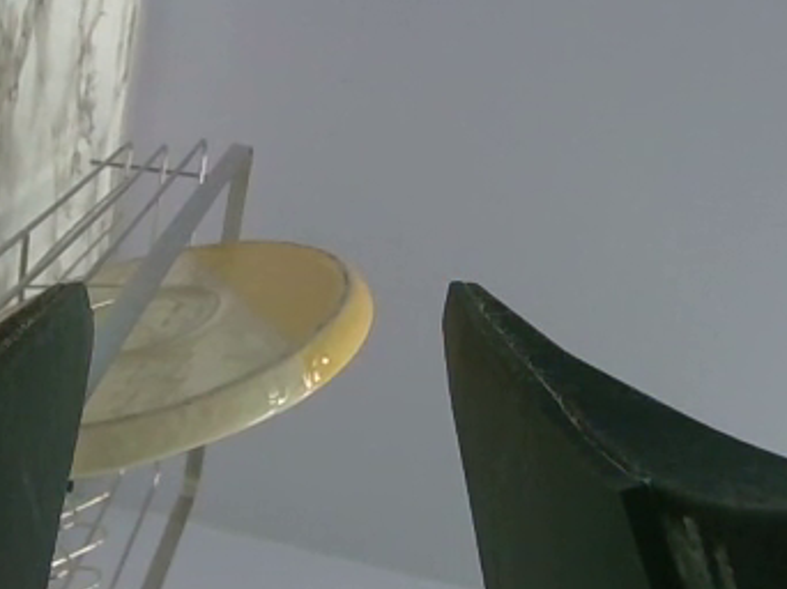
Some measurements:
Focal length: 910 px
In the pointing direction, the distance still to close between the jaws and the cream-yellow plate seen at column 251, row 325 is twelve centimetres.
